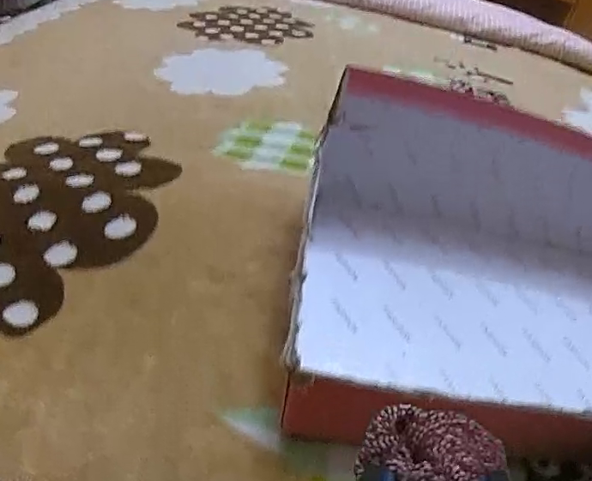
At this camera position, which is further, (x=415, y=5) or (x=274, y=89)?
(x=415, y=5)

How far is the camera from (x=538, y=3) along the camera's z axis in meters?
2.108

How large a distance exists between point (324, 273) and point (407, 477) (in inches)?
7.06

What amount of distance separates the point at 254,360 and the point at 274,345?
1.3cm

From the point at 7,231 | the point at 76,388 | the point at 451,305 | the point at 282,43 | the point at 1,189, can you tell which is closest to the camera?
the point at 76,388

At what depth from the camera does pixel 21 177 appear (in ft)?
1.185

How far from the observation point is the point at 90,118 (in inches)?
18.36

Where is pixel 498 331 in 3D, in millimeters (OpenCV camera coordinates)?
(108, 48, 263)

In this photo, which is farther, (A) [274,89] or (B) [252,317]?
(A) [274,89]

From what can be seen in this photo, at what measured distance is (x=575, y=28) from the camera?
2096mm

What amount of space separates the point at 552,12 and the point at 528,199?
2332 mm

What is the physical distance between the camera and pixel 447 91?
0.878 feet

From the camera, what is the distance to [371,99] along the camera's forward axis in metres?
0.277

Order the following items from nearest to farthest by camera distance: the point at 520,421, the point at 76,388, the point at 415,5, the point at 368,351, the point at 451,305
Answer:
the point at 520,421, the point at 76,388, the point at 368,351, the point at 451,305, the point at 415,5

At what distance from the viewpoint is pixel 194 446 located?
0.659ft

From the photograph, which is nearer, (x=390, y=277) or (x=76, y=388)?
(x=76, y=388)

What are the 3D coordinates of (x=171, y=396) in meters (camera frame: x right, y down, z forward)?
(-0.056, 0.064, 0.217)

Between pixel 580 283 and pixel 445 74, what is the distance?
523 mm

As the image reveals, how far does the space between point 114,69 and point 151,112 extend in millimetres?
151

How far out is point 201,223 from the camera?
314 millimetres

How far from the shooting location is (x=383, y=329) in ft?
0.836

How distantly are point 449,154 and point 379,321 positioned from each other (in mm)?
110

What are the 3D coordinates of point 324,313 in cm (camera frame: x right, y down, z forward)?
(1.4, 3.6, 25.9)
